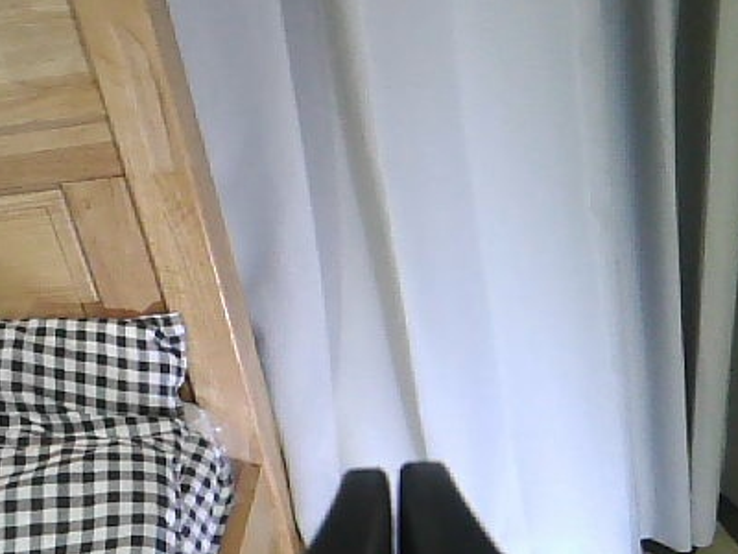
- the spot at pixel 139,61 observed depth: 0.80 metres
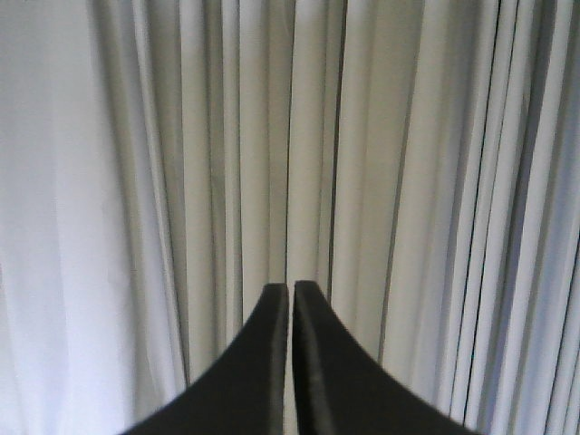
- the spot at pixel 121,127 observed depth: 0.95 metres
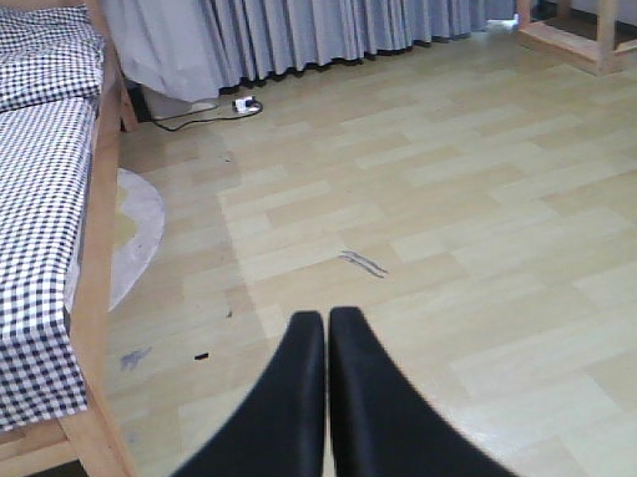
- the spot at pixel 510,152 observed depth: 2.16 metres
